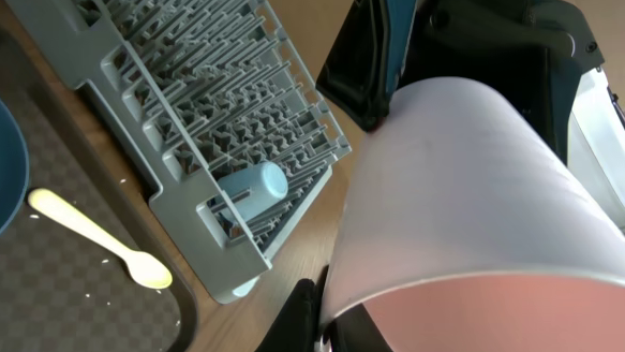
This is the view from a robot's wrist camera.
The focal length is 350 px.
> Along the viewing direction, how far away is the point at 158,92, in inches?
Around 14.8 inches.
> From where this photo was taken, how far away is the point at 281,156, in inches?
Maybe 27.5 inches.
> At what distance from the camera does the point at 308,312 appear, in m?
Its depth is about 0.074 metres.
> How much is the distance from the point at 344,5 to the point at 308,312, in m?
Just about 0.904 metres.
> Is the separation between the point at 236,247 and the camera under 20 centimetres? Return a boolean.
False
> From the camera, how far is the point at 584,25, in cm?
Looks like 20.5 centimetres.
